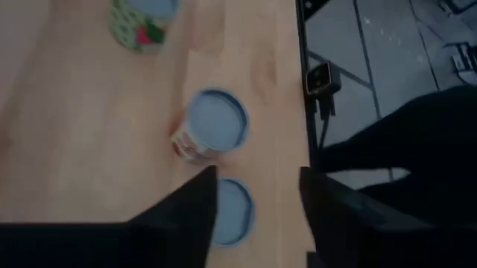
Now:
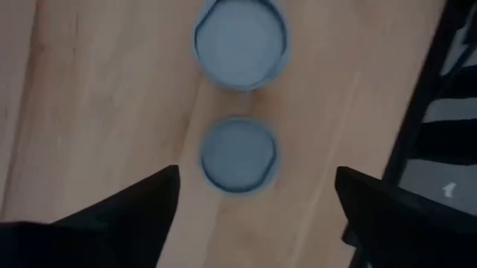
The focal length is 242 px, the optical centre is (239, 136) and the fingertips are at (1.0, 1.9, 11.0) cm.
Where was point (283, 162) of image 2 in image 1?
[257, 208]
